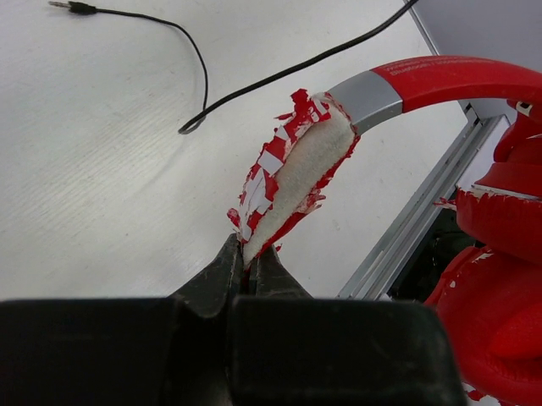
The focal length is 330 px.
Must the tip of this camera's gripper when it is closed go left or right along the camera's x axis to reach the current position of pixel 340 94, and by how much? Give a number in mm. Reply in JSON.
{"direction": "right", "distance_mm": 27}

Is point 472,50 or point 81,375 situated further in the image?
point 472,50

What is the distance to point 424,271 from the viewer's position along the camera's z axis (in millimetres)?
430

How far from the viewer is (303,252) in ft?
1.153

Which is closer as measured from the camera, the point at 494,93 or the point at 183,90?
the point at 494,93

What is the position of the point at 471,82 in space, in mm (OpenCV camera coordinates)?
(58, -35, 93)

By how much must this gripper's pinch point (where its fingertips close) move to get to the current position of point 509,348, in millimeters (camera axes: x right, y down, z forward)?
(118, 49, 2)

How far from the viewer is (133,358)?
34 mm

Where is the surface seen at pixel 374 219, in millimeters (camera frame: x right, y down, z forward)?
(134, 16, 405)

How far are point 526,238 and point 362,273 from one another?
272 mm

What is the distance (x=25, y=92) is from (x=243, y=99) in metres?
0.181

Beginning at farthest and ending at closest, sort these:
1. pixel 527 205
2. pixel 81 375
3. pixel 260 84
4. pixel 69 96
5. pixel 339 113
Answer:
pixel 260 84 → pixel 69 96 → pixel 527 205 → pixel 339 113 → pixel 81 375

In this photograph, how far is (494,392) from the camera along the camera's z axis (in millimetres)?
157

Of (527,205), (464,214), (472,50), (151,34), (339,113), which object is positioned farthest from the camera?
(472,50)

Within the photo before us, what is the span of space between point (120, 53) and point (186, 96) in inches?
2.48

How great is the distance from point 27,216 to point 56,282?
0.053 metres

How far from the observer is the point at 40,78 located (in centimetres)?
25.1

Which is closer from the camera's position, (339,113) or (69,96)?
(339,113)

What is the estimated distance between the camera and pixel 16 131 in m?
0.241

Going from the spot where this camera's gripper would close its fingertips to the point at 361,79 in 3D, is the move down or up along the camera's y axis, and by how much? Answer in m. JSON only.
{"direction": "up", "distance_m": 0.054}

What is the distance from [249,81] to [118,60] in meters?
0.122

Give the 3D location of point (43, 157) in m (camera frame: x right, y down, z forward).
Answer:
(-0.166, -0.036, 0.248)

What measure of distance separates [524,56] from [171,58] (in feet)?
1.649

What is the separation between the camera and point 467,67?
0.317 ft

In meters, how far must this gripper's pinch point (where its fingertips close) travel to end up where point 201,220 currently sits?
0.161

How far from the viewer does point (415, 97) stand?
0.091m

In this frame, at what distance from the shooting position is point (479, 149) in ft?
1.692
